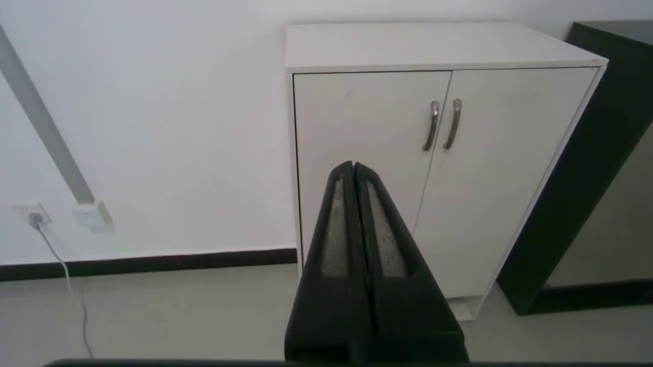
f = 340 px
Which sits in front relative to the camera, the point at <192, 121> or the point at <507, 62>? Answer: The point at <507, 62>
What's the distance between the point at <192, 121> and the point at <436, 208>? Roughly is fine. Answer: 59 cm
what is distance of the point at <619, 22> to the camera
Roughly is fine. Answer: 76 cm
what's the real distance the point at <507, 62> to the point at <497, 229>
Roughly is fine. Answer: 38 cm
